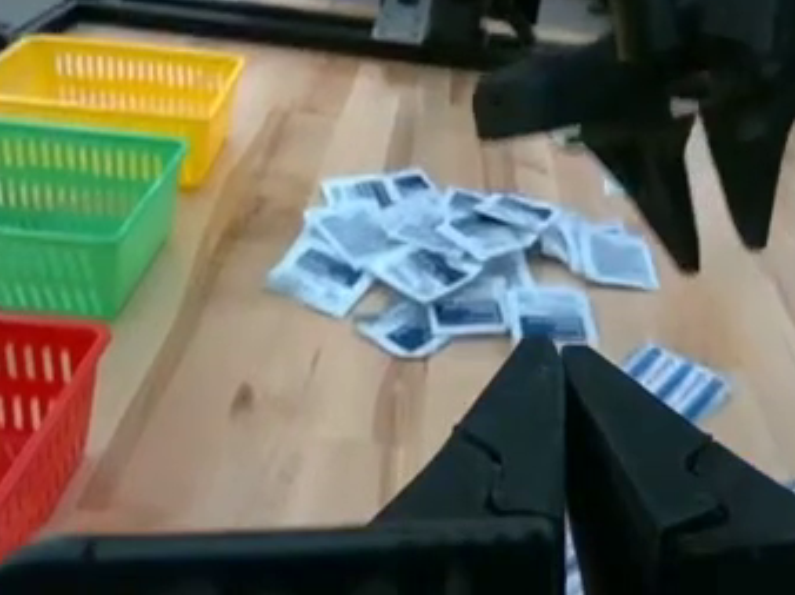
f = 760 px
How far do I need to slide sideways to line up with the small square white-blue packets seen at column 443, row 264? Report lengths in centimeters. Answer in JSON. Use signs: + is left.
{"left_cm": 4.0}
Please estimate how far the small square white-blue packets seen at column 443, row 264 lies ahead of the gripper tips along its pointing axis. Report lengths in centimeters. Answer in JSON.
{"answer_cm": 27.6}
